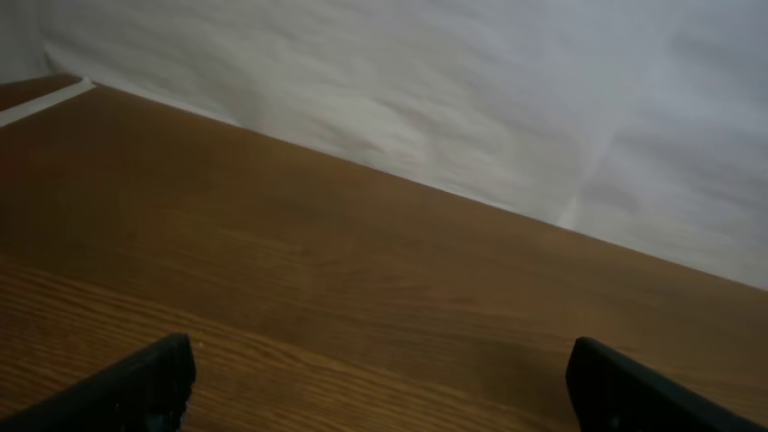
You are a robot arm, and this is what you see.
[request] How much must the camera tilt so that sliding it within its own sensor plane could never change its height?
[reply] approx. 61 deg
